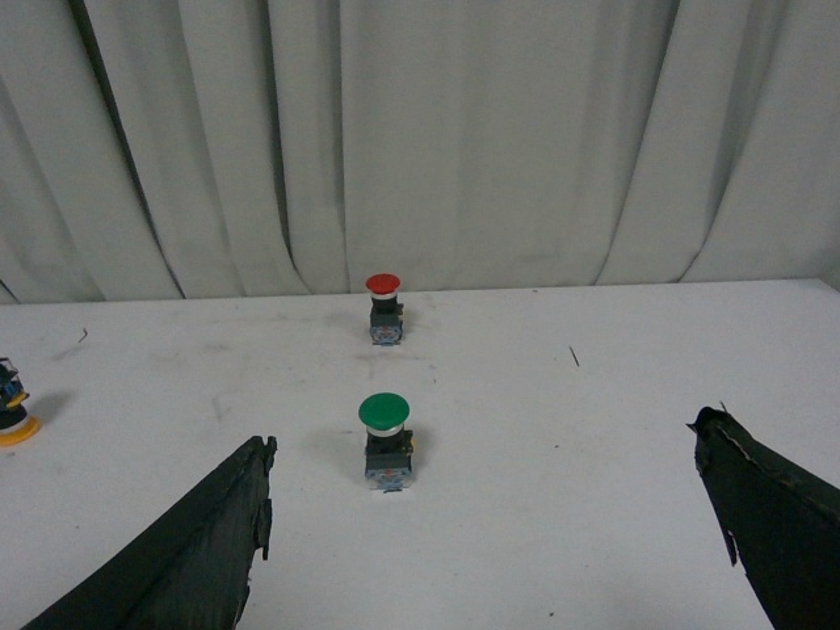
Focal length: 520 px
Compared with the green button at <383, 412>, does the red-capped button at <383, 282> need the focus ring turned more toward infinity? yes
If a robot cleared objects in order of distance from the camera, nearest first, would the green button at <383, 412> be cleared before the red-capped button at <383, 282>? yes
